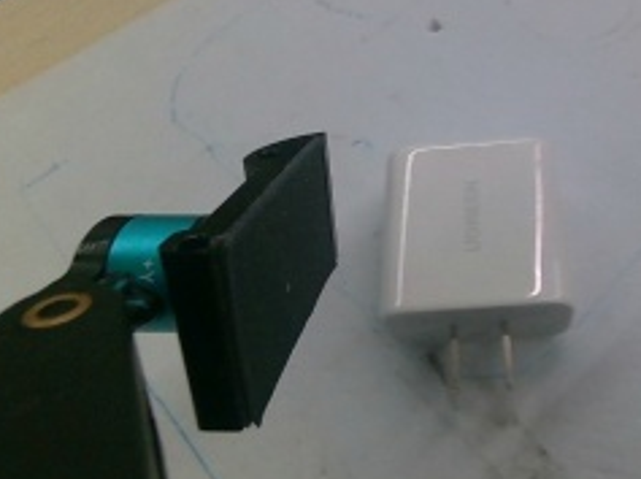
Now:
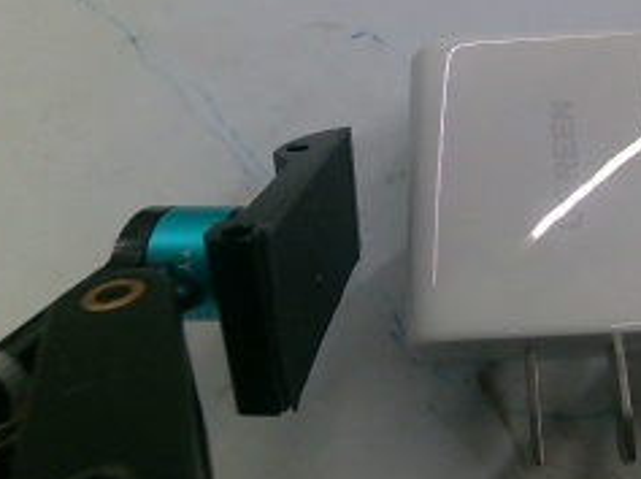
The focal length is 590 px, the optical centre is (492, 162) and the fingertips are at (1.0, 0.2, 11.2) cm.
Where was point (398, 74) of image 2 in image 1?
[380, 167]
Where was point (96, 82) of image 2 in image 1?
[185, 176]
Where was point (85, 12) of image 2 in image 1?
[177, 130]
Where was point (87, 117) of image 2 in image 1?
[180, 199]
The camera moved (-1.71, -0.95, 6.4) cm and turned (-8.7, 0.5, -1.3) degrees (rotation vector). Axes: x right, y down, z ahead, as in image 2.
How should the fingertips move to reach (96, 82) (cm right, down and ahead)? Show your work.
Match in image 1: (185, 176)
Lens distortion: small
Without the rotation = (185, 176) rotated by (8.7, -0.5, 1.3) degrees = (176, 79)
Parallax in x = 176 - 96 = 80 px
Pixels from centre = 176 - 492 = -316 px
Depth = (focal length × move right - pixels from centre × move ahead) / parallax = (590 × (-1.71) - (-316) × 6.4) / 80 = (-1008.9 - (-2022.4)) / 80 = 1013.5 / 80 = 12.7 cm
Right of the camera = (x - centre x) × depth / focal length = (96 - 492) × 12.7 / 590 = -8.5 cm
Down from the camera = (y - centre y) × depth / focal length = (82 - 162) × 12.7 / 590 = -1.7 cm
Offset = (right, down, depth) - fingertips = (-8.5, -1.7, 12.7) - (1.0, 0.2, 11.2) = (-9.5, -1.9, 1.5) cm
Is that point where the fingertips would close? no
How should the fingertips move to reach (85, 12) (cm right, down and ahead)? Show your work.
Match in image 1: (177, 130)
Lens distortion: small
Without the rotation = (177, 130) rotated by (8.7, -0.5, 1.3) degrees = (165, 31)
Parallax in x = 165 - 85 = 80 px
Pixels from centre = 165 - 492 = -327 px
Depth = (focal length × move right - pixels from centre × move ahead) / parallax = (590 × (-1.71) - (-327) × 6.4) / 80 = (-1008.9 - (-2092.8)) / 80 = 1083.9 / 80 = 13.5 cm
Right of the camera = (x - centre x) × depth / focal length = (85 - 492) × 13.5 / 590 = -9.3 cm
Down from the camera = (y - centre y) × depth / focal length = (12 - 162) × 13.5 / 590 = -3.4 cm
Offset = (right, down, depth) - fingertips = (-9.3, -3.4, 13.5) - (1.0, 0.2, 11.2) = (-10.3, -3.6, 2.3) cm
Is that point where the fingertips would close? no
